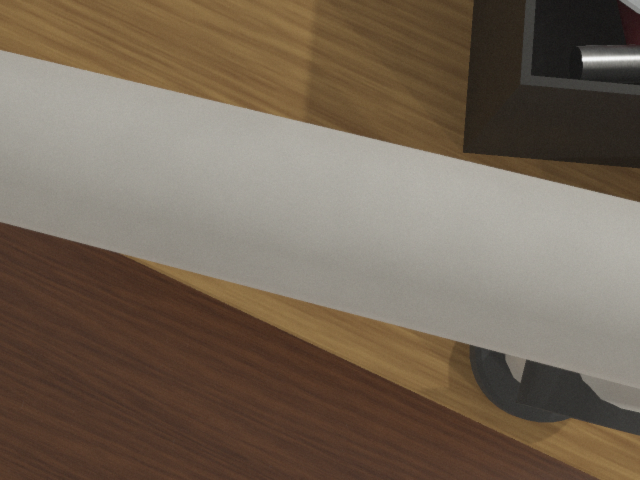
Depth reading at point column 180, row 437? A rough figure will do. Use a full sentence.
Along the camera's viewing axis, point column 180, row 437 is 1.55 m out.

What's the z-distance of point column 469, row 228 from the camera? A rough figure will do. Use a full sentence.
Point column 469, row 228 has a depth from the camera of 0.35 m.

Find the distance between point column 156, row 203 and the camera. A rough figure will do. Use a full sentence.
Looking through the camera, point column 156, row 203 is about 0.36 m away.

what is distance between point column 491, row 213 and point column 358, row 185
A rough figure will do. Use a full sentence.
distance from point column 491, row 213 to point column 358, row 185 is roughly 0.04 m

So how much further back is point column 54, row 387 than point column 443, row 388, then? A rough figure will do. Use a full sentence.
How much farther point column 54, row 387 is than point column 443, row 388 from the camera: 0.71 m.

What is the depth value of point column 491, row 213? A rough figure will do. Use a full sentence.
In this image, the depth of point column 491, row 213 is roughly 0.35 m.

